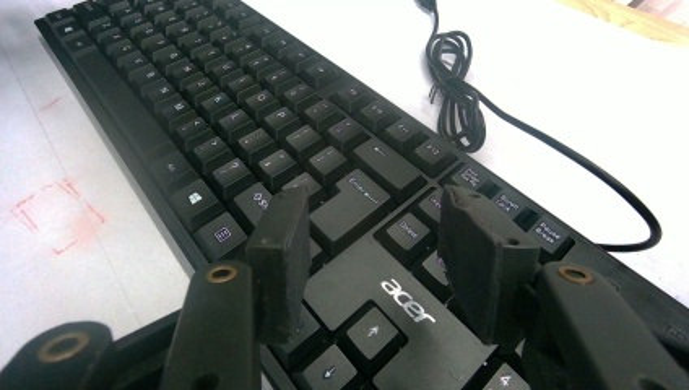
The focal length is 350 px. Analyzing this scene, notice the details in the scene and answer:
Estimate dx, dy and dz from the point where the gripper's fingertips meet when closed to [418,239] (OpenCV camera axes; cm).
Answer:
(2.1, 1.1, 2.7)

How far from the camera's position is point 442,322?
0.410 ft

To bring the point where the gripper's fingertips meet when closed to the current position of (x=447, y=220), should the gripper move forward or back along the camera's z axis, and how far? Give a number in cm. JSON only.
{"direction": "back", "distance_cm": 1.9}

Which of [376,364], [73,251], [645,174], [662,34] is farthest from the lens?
[662,34]

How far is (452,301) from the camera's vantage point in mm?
130

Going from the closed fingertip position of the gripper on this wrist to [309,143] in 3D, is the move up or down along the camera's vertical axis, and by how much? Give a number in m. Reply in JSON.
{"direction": "up", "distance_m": 0.031}

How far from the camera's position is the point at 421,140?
17.3cm

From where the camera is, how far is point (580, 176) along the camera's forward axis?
19.0cm

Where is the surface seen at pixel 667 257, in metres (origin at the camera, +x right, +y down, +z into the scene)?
(0.149, 0.029, 0.162)

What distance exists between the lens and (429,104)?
224 millimetres

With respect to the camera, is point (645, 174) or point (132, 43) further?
point (132, 43)

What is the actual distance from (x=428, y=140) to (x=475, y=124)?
0.031 metres

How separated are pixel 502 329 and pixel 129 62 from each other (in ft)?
0.795

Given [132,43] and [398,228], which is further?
[132,43]

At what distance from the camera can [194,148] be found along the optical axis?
0.562ft

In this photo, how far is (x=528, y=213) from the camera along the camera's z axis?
0.487ft

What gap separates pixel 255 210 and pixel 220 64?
111 millimetres

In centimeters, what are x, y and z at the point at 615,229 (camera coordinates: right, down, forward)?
(13.1, 1.7, 17.0)

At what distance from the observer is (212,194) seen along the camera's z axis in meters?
0.155

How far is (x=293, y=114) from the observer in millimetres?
183

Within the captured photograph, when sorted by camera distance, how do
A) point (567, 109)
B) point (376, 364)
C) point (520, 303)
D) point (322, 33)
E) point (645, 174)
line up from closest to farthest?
point (520, 303)
point (376, 364)
point (645, 174)
point (567, 109)
point (322, 33)

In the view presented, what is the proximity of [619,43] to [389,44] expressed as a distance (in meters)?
0.186

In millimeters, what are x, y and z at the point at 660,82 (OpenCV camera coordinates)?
(224, -79, 248)

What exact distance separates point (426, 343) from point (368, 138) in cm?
9.7

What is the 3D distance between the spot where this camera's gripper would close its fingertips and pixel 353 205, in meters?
0.038

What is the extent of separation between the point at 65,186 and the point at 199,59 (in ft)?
0.332

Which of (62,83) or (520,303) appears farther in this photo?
(62,83)
